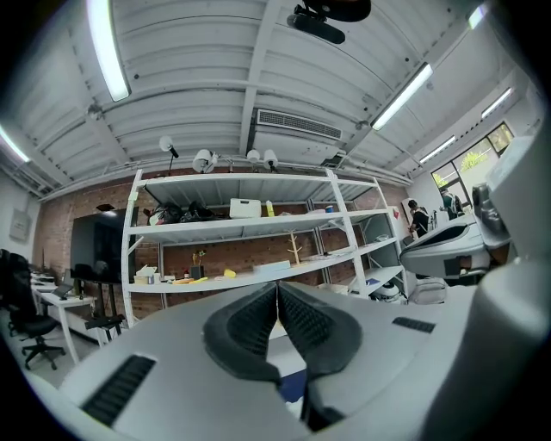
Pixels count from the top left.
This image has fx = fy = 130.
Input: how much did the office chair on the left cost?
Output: Can't tell the chair's price from a photo.
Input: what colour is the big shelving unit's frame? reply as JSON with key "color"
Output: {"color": "white"}
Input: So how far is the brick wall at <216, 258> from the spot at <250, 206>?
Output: 81 centimetres
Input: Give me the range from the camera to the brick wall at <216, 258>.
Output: 136 centimetres
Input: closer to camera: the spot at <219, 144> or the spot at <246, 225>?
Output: The spot at <246, 225>
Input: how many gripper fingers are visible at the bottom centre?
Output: two fingers
